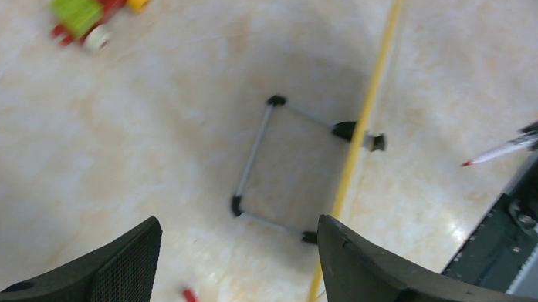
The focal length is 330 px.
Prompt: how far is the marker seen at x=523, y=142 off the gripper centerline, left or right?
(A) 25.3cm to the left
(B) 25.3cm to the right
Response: (B) 25.3cm to the right

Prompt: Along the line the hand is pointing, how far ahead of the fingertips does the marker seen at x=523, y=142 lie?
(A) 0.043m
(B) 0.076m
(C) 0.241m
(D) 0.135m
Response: (D) 0.135m

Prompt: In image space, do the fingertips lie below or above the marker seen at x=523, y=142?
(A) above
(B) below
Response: (B) below

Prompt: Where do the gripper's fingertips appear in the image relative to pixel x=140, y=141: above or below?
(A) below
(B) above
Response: (A) below

